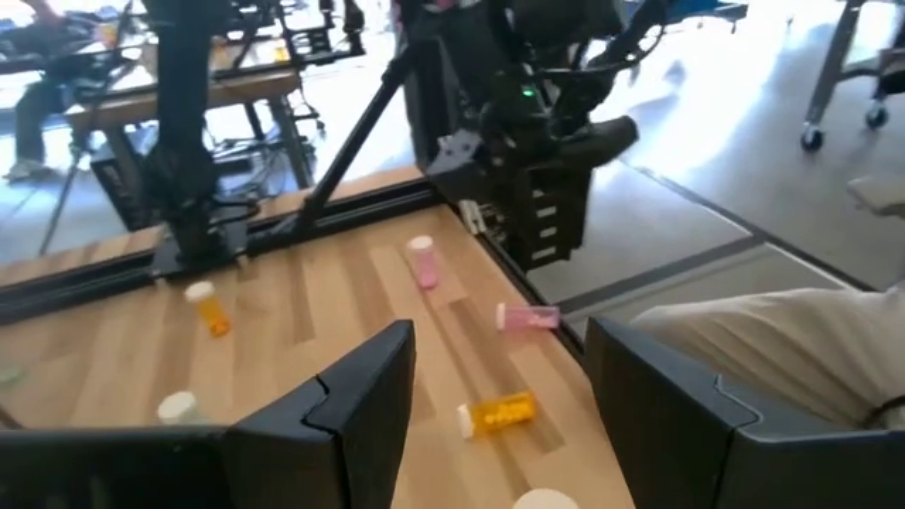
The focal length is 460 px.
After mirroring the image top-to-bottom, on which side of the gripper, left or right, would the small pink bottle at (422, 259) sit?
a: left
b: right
a: left
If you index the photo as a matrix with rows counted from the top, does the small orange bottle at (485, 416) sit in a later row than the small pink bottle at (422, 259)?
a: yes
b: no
a: yes
